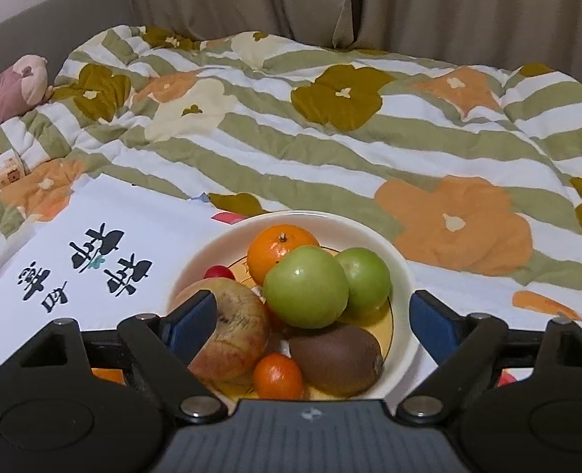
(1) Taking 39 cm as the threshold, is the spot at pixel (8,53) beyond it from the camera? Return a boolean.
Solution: true
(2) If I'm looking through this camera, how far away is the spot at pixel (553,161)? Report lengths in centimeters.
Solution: Somewhere near 69.5 cm.
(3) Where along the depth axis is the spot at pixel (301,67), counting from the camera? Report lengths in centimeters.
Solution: About 104.1 cm.
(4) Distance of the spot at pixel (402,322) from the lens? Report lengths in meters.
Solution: It's roughly 0.272 m from the lens.
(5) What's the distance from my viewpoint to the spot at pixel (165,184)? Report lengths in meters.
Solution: Close to 0.771 m.
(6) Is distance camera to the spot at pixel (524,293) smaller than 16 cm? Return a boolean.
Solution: false
